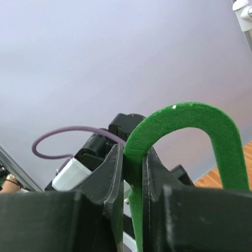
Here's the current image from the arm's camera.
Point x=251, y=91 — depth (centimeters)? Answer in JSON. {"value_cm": 94.9}
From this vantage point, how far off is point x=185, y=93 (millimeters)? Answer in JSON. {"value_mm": 886}
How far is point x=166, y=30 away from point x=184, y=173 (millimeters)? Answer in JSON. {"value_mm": 631}
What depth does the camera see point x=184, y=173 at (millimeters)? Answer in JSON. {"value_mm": 335}
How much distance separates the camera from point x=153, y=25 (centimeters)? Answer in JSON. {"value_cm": 79.0}
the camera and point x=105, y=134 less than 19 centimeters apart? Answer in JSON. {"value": false}
